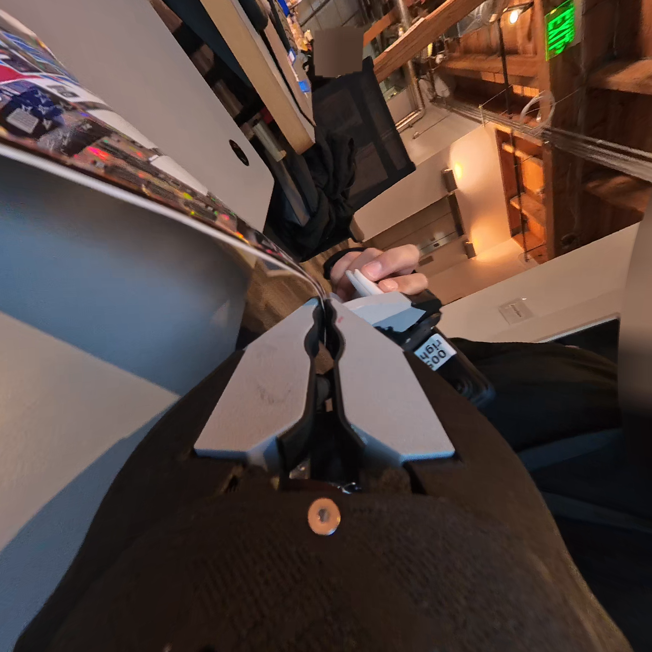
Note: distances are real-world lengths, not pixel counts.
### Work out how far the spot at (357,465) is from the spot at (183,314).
I get 139 mm.

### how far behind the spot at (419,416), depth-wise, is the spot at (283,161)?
794 mm more distance.

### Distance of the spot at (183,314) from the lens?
It's roughly 166 mm from the lens.

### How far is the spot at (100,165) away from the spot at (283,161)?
Just about 915 mm.

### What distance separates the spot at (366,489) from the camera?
The camera is 229 mm from the spot at (366,489).

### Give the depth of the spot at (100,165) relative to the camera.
85 mm from the camera.

